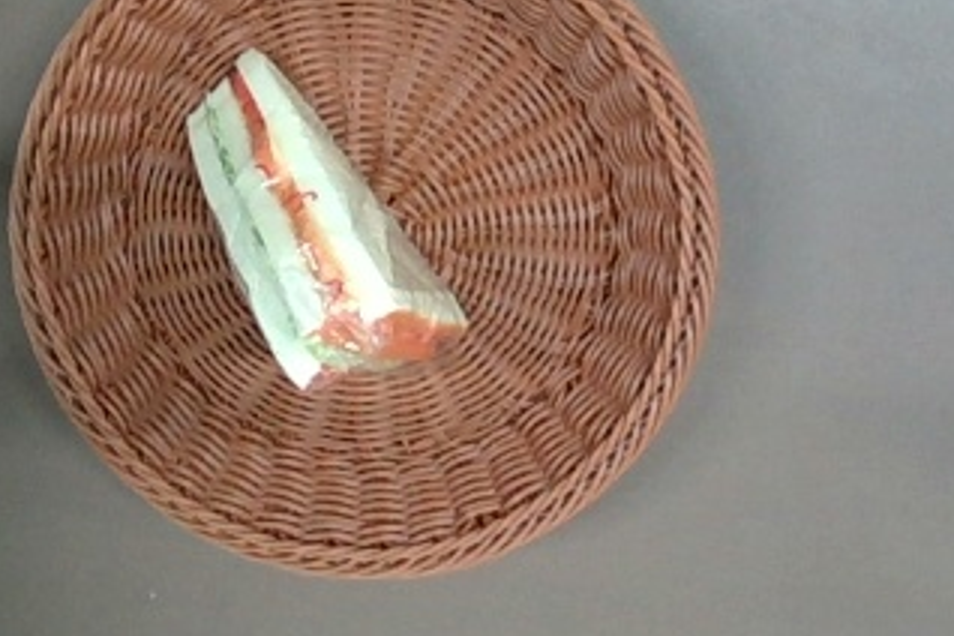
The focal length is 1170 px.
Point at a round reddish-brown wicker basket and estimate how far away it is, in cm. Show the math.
Location: (511, 106)
Endpoints: (10, 228), (715, 228)
Size in the image = 715 - 10 = 705 px
True size ~ 29.3 cm
Depth = focal length * true size / size in the image = 1170 * 29.3 / 705 = 48.6 cm
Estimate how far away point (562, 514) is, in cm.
49.8
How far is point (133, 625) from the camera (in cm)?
56.9
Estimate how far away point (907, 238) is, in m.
0.521
